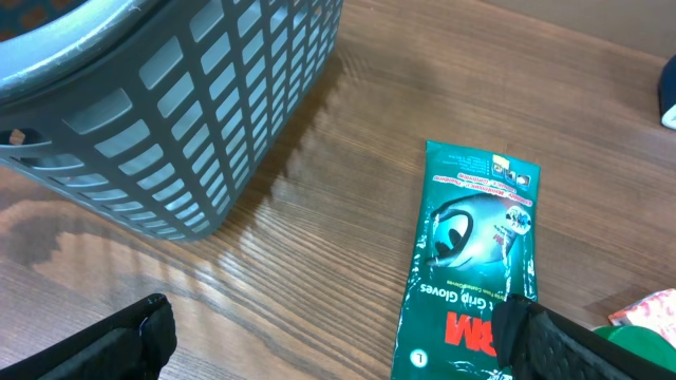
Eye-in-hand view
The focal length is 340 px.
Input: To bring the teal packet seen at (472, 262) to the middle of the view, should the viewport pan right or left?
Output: right
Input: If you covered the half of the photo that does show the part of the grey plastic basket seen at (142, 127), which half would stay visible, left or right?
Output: right
